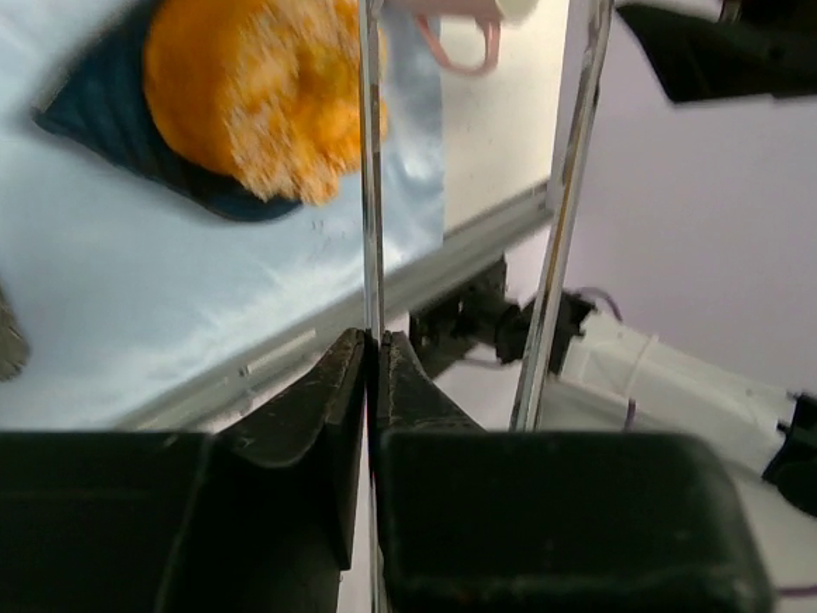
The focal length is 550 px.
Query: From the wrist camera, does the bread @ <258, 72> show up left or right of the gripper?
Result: Left.
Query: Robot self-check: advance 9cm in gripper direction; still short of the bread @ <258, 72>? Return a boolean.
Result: True
